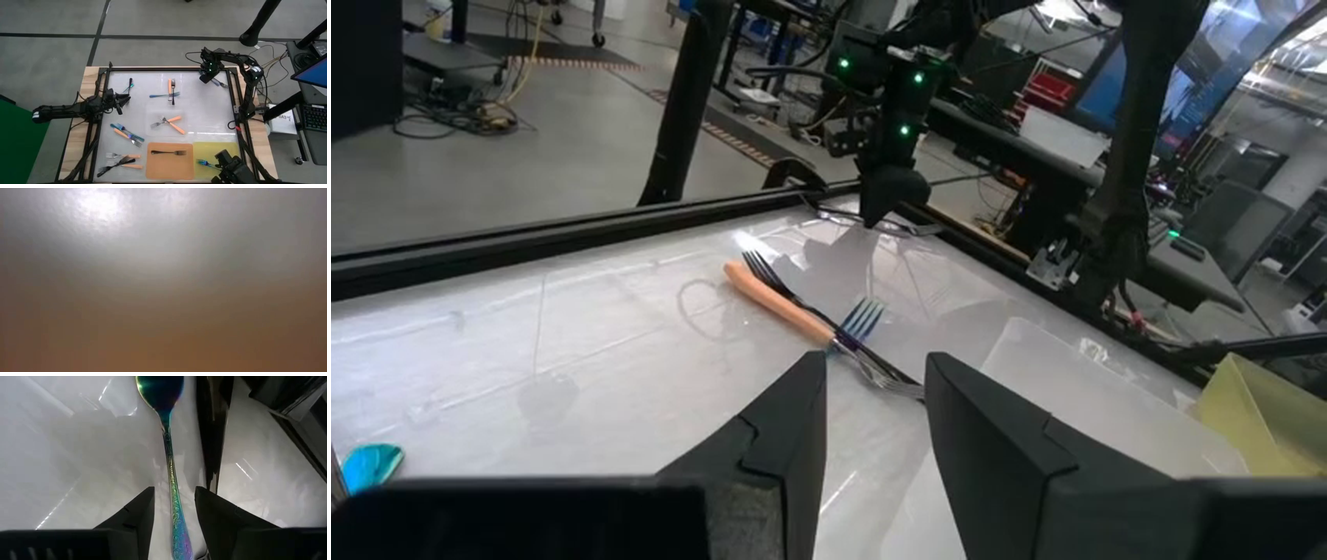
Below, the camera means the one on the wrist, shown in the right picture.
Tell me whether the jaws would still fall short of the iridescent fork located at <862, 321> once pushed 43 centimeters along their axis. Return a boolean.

false

